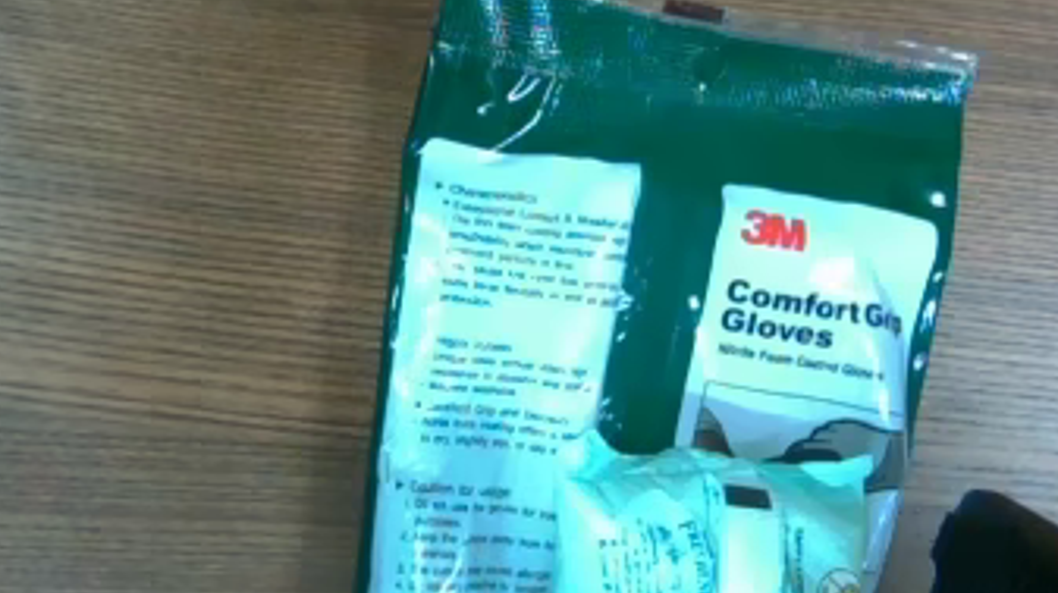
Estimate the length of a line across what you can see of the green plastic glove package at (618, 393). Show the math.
Real span ≈ 12.7 cm
Opposite edges: (387, 346), (907, 453)
Apparent span = √((907 − 387)² + (453 − 346)²) = 531 px
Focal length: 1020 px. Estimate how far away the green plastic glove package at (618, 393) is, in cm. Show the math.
Depth = focal length × real span ÷ apparent span = 1020 × 12.7 ÷ 531 = 24.4 cm
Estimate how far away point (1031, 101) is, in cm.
26.7
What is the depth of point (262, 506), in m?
0.239
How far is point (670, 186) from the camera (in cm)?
23.5
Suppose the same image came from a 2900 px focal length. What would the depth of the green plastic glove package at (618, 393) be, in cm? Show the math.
Depth = focal length × real span ÷ apparent span = 2900 × 12.7 ÷ 531 = 69.4 cm
